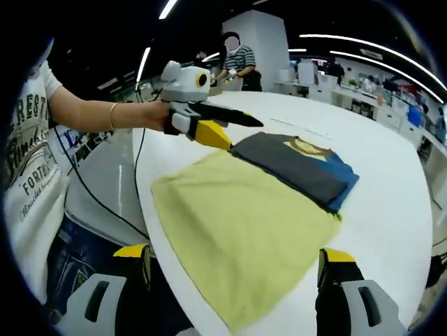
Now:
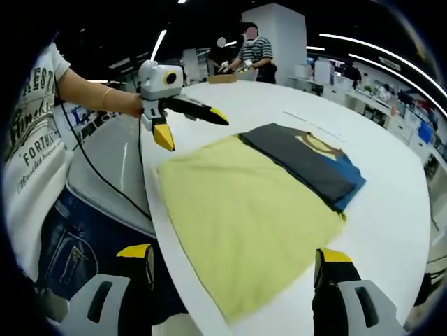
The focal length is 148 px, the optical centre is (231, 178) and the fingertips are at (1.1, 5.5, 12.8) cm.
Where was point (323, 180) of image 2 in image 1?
[315, 183]
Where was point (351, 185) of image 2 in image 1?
[344, 184]
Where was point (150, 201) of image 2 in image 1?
[147, 221]
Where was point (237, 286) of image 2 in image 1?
[238, 295]
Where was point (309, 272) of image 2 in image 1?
[310, 274]
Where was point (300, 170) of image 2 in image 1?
[290, 176]
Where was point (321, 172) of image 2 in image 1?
[312, 175]
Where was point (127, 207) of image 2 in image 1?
[126, 230]
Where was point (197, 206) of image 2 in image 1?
[192, 223]
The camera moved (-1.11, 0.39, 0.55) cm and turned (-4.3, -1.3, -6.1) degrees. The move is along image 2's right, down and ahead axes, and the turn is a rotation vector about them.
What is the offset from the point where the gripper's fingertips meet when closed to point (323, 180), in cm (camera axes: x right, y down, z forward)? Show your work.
In image 1: (315, 183)
Lens distortion: too large to triangulate
Estimated depth ≈ 24.9 cm
Right of the camera ≈ 18.1 cm
Down from the camera ≈ 0.5 cm
Offset = (right, down, depth) - fingertips = (18.1, 0.5, 24.9) - (1.1, 5.5, 12.8) = (17.0, -5.0, 12.1) cm
Between the fingers? no
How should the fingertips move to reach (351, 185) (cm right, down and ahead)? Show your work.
In image 1: (344, 184)
Lens distortion: too large to triangulate
Estimated depth ≈ 23.2 cm
Right of the camera ≈ 25.0 cm
Down from the camera ≈ 1.4 cm
Offset = (right, down, depth) - fingertips = (25.0, 1.4, 23.2) - (1.1, 5.5, 12.8) = (23.9, -4.1, 10.4) cm
Between the fingers? no
